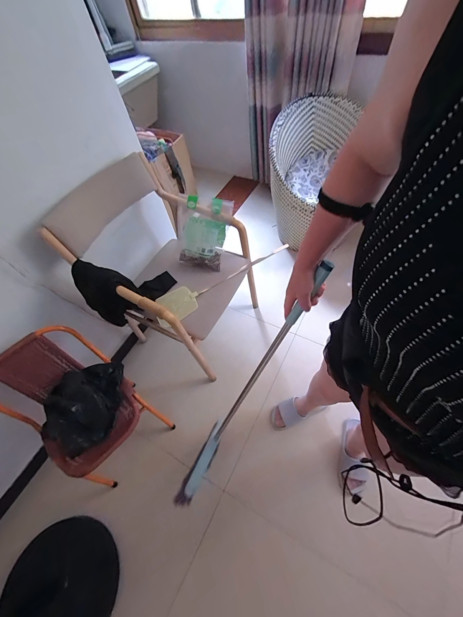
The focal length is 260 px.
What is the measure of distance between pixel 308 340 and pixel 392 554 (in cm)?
87.5

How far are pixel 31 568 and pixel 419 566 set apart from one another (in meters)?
1.408

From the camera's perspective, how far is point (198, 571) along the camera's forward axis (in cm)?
97.0

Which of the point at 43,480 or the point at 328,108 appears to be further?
the point at 328,108

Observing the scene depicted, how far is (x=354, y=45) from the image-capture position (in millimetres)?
1265

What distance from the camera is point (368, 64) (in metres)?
1.308

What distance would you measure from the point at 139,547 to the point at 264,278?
1391mm

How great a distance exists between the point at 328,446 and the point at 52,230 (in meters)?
1.357

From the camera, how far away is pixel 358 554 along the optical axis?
3.167 ft

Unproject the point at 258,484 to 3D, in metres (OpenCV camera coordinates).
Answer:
(0.121, 0.754, 1.097)

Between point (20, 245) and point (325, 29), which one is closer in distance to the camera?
point (20, 245)

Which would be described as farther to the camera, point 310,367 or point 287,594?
point 310,367

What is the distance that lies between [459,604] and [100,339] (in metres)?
1.687

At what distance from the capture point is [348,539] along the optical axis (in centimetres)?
99.6

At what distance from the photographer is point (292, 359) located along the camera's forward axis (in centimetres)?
129.9

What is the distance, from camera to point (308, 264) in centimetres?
49.8

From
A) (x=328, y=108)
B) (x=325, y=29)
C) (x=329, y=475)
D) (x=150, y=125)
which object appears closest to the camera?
(x=329, y=475)

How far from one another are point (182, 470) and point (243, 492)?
30.3cm

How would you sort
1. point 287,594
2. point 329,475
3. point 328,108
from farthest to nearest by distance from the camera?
point 328,108 → point 329,475 → point 287,594

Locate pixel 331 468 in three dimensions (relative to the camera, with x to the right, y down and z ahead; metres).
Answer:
(0.452, 0.715, 1.136)

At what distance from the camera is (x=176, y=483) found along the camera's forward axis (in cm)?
117.4

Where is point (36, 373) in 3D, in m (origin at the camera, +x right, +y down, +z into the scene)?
(-0.679, 0.228, 0.921)

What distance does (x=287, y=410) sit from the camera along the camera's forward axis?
1.211m
